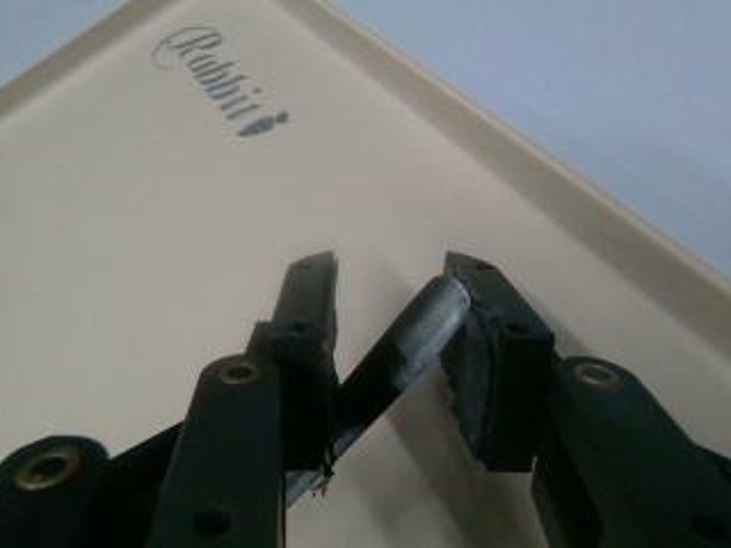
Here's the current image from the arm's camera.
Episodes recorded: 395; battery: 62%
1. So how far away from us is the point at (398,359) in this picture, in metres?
0.082m
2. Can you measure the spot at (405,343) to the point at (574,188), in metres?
0.070m
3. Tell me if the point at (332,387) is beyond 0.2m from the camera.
No
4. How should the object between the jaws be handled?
Grip it firmly around its middle so that it doesn't tilt or slip.
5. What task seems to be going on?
A gripper seems to be picking up or placing a dark rod-shaped object over a tray.
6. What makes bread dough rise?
Gas produced by yeast
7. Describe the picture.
Black gripper jaws are around a dark, slanted rod above a cream tray printed with the word "Rabbit", on a pale bluish surface.
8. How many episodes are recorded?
395 episodes
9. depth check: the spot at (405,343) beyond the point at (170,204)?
No
